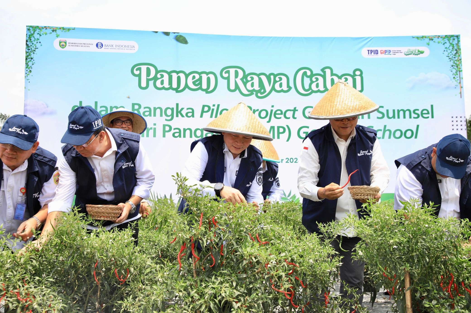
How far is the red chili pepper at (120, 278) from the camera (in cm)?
206.6
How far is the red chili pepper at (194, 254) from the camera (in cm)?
180.6
